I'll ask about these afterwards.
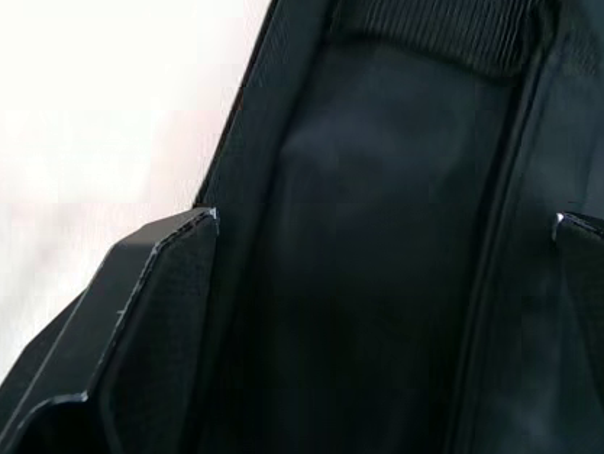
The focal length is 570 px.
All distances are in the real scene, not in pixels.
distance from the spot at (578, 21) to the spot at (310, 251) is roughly 75 mm
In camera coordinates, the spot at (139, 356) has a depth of 67 mm.
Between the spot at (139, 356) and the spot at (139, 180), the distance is 52 mm.
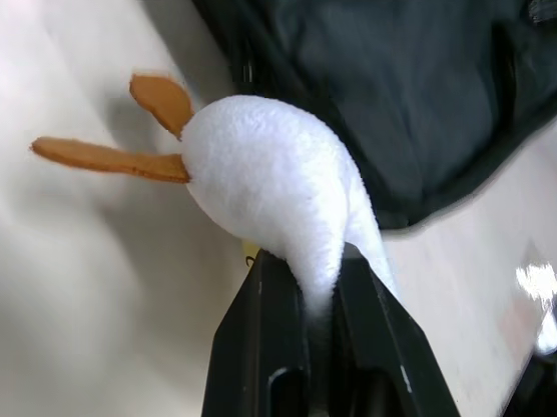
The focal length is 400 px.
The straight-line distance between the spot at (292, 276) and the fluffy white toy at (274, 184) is 17 mm.
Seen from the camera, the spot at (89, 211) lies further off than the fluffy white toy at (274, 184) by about 35 mm.
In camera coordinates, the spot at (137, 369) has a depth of 105 mm.
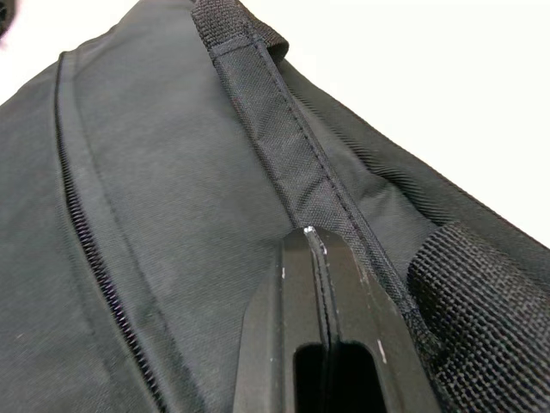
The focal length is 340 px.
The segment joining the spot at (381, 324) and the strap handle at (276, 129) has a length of 76 mm.
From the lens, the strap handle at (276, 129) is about 117 mm away.
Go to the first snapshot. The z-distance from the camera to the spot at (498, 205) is 102 mm.
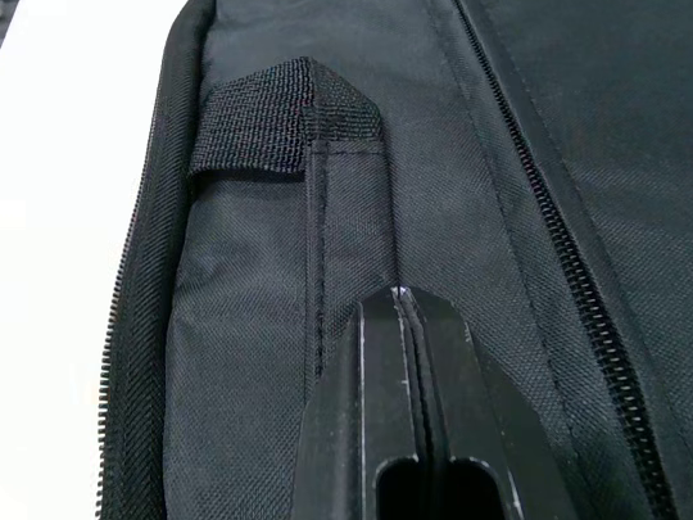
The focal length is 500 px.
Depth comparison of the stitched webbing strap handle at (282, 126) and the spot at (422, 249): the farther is the stitched webbing strap handle at (282, 126).
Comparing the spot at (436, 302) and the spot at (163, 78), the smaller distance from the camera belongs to the spot at (436, 302).
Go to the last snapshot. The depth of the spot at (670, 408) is 79 mm.
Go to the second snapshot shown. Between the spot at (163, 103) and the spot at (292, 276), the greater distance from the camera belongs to the spot at (163, 103).
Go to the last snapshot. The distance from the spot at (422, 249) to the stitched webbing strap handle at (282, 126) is 49 mm.
